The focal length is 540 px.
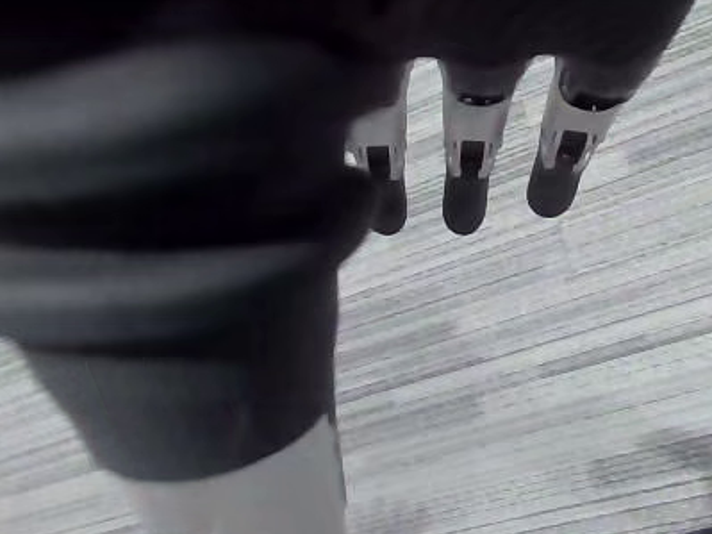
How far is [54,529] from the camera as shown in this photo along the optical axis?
33.37 inches

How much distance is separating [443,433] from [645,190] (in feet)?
1.221

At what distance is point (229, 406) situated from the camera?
5.6 cm

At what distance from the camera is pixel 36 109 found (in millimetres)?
42

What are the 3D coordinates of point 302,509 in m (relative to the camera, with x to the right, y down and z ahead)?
(-0.007, 0.029, 0.062)

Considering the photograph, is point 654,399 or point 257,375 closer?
point 257,375

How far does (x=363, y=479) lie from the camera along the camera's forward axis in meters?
0.646

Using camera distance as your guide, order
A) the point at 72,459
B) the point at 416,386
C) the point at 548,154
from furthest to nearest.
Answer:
the point at 72,459 > the point at 416,386 > the point at 548,154

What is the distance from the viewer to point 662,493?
1.640ft

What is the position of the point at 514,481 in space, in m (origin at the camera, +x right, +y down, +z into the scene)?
(0.178, 0.239, 0.566)

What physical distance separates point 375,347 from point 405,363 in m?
0.050

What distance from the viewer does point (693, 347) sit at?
21.13 inches

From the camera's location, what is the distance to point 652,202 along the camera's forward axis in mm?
612

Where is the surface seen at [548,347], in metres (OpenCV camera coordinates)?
(0.224, 0.092, 0.603)

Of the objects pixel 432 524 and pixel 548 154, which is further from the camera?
pixel 432 524

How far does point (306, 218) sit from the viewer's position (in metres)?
0.051

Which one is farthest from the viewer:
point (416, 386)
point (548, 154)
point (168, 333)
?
point (416, 386)

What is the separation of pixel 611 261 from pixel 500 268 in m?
0.130

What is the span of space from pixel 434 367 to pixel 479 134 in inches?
21.50

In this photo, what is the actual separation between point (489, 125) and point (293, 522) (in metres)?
0.106

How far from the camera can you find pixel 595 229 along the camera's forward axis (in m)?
0.630

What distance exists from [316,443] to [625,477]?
0.576 meters

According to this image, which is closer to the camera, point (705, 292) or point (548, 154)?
point (548, 154)
